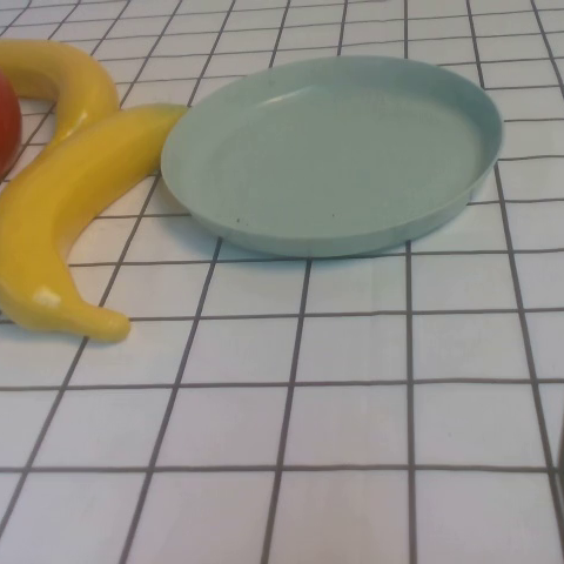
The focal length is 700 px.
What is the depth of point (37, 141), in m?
0.45
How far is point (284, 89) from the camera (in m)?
0.46
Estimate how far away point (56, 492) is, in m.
0.26
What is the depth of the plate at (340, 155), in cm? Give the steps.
Physical span ≈ 18.0 cm
Opposite edges: (162, 166), (499, 147)
Apparent span = √((499 - 162)² + (166 - 147)²) = 338 px
Depth = focal length · physical span / apparent span = 700 · 18.0 / 338 = 37.3 cm
